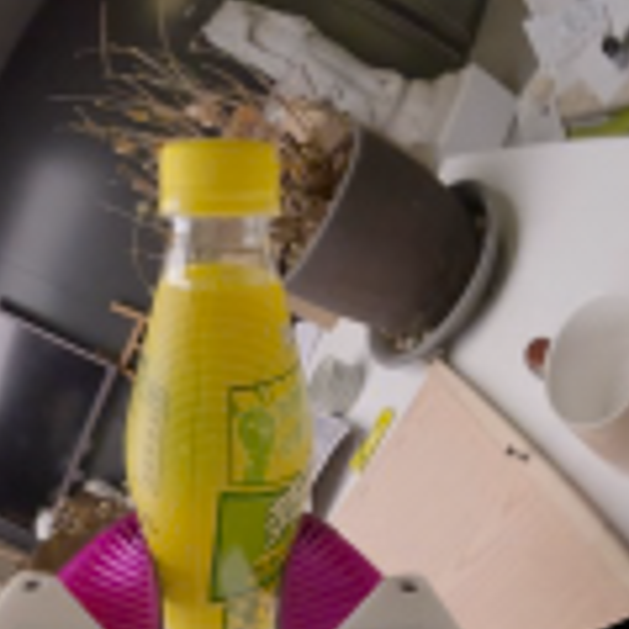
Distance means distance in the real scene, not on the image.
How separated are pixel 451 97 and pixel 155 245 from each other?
1780mm

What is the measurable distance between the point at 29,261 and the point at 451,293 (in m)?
2.619

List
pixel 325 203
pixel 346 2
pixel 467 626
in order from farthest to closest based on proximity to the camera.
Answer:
pixel 346 2 → pixel 325 203 → pixel 467 626

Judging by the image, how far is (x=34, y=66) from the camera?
7.077ft

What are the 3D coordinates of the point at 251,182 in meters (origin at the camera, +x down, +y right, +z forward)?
(-0.030, -0.014, 0.101)

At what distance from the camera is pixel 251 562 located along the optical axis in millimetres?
113

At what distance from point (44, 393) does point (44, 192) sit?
1.235 metres

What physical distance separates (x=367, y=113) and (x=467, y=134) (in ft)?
1.694

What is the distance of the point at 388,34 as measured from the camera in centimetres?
275.3

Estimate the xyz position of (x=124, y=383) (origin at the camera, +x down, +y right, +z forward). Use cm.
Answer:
(41.4, -113.4, 259.7)

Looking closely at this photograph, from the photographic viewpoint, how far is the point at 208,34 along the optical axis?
6.480ft

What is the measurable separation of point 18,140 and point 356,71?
199.5 cm

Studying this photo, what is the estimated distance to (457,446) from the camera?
435mm

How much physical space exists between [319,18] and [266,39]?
0.990m

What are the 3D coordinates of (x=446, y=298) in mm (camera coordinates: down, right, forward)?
(-19, 157, 532)

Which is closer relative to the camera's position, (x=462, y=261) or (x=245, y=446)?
(x=245, y=446)

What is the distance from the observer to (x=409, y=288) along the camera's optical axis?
0.515 m

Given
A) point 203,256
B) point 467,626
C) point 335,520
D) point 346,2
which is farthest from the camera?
point 346,2

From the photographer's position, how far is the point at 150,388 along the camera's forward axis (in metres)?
0.104

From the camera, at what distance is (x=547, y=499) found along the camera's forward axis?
29.9 centimetres

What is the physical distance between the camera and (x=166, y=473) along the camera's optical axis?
4.06 inches

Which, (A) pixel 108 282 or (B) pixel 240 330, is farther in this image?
(A) pixel 108 282

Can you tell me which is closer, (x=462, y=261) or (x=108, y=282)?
(x=462, y=261)
